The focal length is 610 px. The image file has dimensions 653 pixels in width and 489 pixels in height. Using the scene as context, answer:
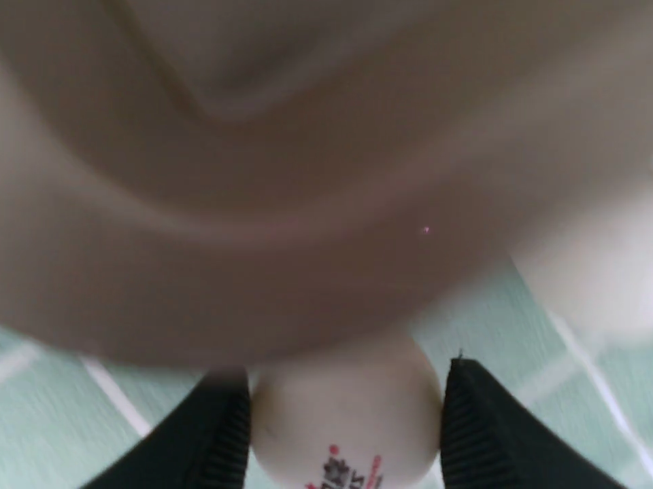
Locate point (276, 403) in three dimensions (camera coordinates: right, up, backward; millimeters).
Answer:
(-9, -29, -110)

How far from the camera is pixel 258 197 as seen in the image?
140 mm

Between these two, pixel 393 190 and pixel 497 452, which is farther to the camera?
pixel 393 190

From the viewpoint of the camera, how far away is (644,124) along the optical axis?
0.16 metres

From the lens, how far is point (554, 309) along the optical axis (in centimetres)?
13.7

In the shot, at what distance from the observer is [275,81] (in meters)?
0.14

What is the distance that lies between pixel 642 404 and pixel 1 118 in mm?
168

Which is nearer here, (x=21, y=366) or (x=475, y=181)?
(x=21, y=366)

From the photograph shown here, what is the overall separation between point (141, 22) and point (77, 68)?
0.056 ft

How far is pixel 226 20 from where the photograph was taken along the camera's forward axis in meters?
0.14

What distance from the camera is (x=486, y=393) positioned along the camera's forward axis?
0.325 feet

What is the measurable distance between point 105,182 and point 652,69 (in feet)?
0.46

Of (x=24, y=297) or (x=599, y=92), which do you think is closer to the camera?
(x=24, y=297)

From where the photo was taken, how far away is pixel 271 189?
141 mm

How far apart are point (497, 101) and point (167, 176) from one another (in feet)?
0.27

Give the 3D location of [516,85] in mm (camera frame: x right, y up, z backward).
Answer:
(48, 40, -154)

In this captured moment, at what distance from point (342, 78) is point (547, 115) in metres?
0.05

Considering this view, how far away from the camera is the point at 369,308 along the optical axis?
0.475 feet

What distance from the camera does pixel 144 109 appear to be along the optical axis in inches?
5.35

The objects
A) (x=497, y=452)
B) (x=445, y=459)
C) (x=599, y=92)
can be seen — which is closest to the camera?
(x=497, y=452)

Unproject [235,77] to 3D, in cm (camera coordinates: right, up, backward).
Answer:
(-2.0, 3.7, -13.9)

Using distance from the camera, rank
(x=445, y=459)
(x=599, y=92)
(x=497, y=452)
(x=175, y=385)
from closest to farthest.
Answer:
1. (x=497, y=452)
2. (x=445, y=459)
3. (x=175, y=385)
4. (x=599, y=92)

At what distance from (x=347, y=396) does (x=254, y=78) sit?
0.07 meters
